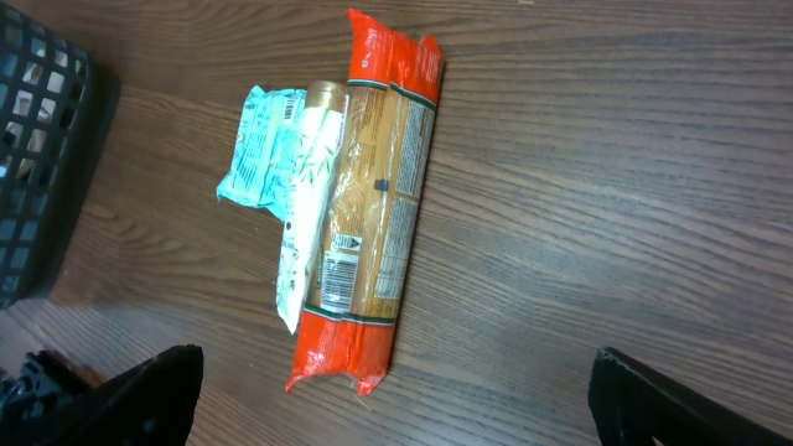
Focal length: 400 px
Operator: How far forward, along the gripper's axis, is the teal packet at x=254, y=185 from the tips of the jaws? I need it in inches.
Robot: 11.2 inches.
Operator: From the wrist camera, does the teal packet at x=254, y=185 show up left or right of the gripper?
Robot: Left.
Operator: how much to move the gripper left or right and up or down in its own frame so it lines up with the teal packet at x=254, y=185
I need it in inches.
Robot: 5.2 inches left / 2.2 inches down.
